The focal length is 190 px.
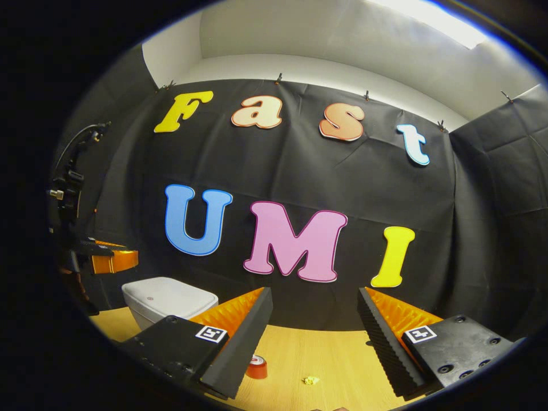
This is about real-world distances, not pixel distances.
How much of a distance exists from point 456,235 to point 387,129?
817mm

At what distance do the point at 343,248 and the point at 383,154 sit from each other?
56.4 cm

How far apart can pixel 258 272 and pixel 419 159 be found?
3.464ft

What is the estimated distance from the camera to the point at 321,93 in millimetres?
885

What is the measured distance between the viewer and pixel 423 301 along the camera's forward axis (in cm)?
59.8

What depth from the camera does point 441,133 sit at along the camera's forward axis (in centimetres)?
85.2

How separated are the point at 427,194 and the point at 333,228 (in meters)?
0.58

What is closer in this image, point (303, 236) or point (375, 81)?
point (303, 236)

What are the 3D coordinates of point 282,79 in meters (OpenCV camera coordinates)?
(0.000, -0.961, 0.958)

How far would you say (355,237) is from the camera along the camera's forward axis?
67.8 centimetres

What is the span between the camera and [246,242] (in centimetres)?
70.0

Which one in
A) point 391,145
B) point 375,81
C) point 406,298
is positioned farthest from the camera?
point 375,81

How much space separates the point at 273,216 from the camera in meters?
0.70

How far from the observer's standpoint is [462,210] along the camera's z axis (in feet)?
2.04

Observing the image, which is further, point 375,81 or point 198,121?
point 375,81

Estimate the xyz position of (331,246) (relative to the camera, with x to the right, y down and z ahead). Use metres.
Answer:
(0.225, 0.184, 0.678)

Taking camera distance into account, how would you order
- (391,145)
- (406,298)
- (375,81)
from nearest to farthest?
(406,298), (391,145), (375,81)

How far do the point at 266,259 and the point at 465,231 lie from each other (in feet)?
3.53

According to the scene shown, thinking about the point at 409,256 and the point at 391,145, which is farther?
the point at 391,145

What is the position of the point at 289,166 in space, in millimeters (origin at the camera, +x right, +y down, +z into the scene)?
(60, -183, 749)

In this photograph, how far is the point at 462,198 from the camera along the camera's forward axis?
648 mm

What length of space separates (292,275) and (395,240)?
0.49 m

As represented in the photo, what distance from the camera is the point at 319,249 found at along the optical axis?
0.68 metres
